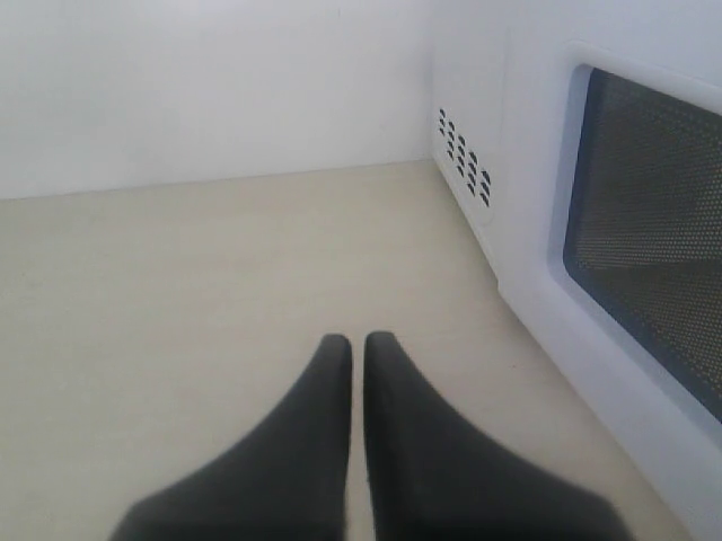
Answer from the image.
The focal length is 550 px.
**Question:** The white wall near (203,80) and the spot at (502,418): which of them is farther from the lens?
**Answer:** the white wall near (203,80)

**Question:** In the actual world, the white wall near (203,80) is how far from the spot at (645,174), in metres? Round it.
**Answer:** about 0.47 metres

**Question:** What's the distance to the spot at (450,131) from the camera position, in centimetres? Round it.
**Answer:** about 55 centimetres

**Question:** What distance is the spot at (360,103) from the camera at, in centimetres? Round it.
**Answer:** about 63 centimetres

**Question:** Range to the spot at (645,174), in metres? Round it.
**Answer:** about 0.25 metres

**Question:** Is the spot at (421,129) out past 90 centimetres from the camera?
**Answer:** nope

